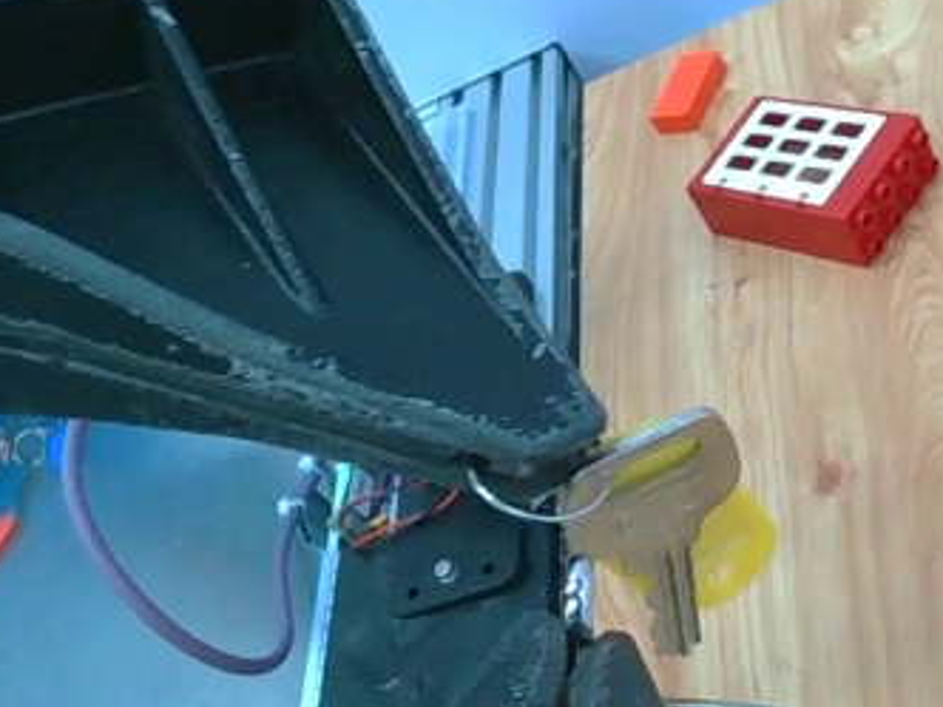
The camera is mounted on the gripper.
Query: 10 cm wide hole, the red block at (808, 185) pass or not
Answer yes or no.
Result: Yes.
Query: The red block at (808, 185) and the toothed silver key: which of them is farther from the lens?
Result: red block
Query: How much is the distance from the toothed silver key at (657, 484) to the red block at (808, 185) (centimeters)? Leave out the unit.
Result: 42.4
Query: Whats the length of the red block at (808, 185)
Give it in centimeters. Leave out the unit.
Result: 10.2
